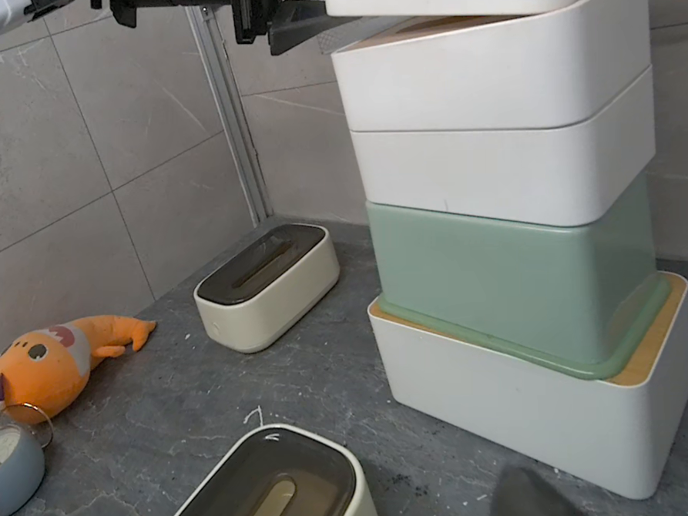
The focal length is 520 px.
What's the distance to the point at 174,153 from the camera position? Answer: 88.9 centimetres
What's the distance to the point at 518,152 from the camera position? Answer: 33.3 centimetres
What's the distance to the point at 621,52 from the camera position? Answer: 32.6 centimetres
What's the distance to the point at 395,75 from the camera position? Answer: 35.8 centimetres
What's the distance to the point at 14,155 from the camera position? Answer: 67.9 centimetres
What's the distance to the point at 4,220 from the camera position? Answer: 68.2 centimetres
